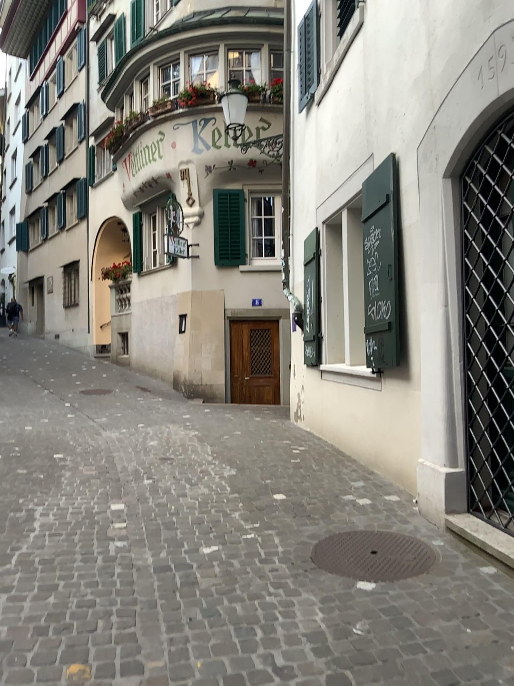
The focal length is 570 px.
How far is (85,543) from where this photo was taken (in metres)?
3.41

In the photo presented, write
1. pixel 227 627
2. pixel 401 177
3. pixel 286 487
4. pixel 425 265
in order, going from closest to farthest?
pixel 227 627 < pixel 425 265 < pixel 401 177 < pixel 286 487

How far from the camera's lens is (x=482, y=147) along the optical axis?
133 inches

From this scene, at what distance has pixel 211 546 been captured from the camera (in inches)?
134

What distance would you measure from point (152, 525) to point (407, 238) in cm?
272

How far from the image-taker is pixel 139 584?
9.56 ft

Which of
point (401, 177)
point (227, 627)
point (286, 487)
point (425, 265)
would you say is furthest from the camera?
point (286, 487)

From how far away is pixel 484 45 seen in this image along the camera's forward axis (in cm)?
308

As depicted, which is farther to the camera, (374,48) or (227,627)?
(374,48)

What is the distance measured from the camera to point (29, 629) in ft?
8.02

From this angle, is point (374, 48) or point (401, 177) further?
point (374, 48)

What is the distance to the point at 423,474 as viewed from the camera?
12.6ft

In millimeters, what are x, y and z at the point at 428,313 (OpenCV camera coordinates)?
(1182, -150, 3900)

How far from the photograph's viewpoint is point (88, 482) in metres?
4.70

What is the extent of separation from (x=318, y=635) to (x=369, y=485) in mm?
2252

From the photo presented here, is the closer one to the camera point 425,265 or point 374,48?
point 425,265

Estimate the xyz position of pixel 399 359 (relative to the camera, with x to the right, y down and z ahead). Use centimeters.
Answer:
(121, 20, 480)

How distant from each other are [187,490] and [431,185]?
114 inches

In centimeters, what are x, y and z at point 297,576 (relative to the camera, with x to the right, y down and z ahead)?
(22, 127, 301)

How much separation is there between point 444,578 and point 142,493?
2.40 meters

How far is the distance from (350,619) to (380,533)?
1076mm

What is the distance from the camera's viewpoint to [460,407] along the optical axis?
3.75 meters

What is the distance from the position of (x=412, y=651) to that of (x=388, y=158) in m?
3.55
